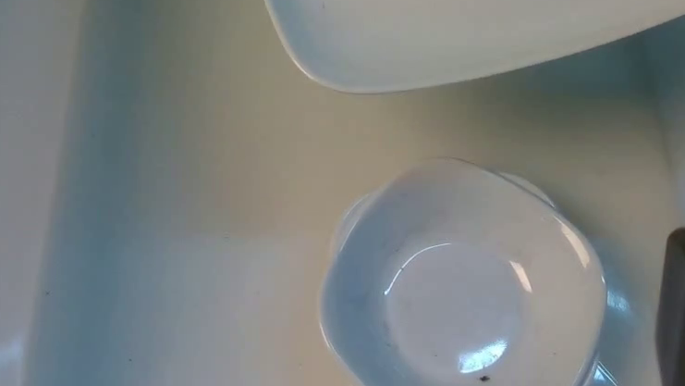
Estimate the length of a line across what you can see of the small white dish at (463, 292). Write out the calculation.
True size ≈ 14.0 cm
Opposite edges: (325, 280), (604, 280)
Size in pixels = 604 - 325 = 279 px
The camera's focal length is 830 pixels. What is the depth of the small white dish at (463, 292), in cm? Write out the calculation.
Depth = focal length · true size / size in pixels = 830 · 14.0 / 279 = 41.6 cm
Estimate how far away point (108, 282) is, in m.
0.41
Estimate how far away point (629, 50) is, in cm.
51.5
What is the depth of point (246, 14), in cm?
49.5
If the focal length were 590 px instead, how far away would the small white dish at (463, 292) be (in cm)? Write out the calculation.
Depth = focal length · true size / size in pixels = 590 · 14.0 / 279 = 29.6 cm
